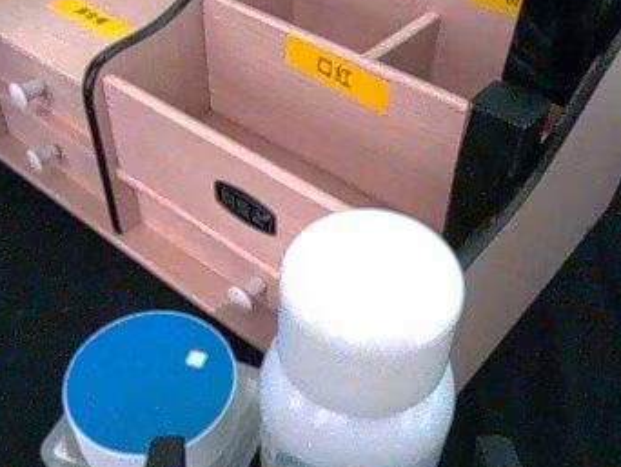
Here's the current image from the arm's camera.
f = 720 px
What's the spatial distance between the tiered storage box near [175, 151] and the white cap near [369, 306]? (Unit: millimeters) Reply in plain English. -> Straight-line distance, the tiered storage box near [175, 151] to the white cap near [369, 306]: 163 mm.
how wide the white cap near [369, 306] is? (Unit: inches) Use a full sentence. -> From the image, the width of the white cap near [369, 306] is estimated at 1.3 in.
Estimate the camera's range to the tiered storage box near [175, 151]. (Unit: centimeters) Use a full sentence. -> Relative to the camera, the tiered storage box near [175, 151] sits at a depth of 27.4 cm.
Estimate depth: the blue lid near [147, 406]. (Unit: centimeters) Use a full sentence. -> The estimated depth of the blue lid near [147, 406] from the camera is 21.7 cm.
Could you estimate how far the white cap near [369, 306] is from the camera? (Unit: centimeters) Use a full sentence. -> The distance from the camera to the white cap near [369, 306] is 12.9 cm.
